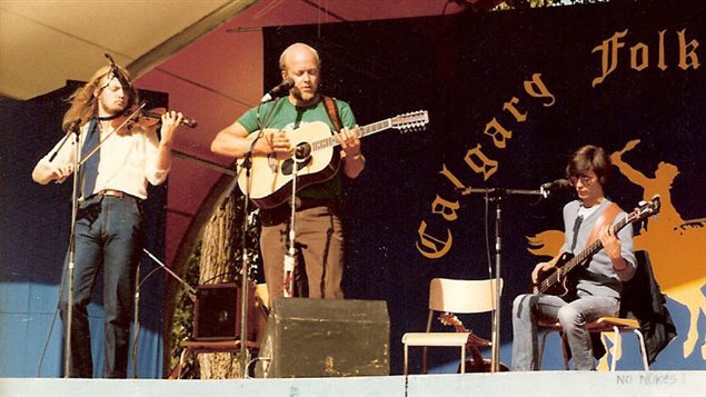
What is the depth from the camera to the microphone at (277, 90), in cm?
1371.9
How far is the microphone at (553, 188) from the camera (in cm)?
1445.2
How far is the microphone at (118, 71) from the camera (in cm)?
1429.6
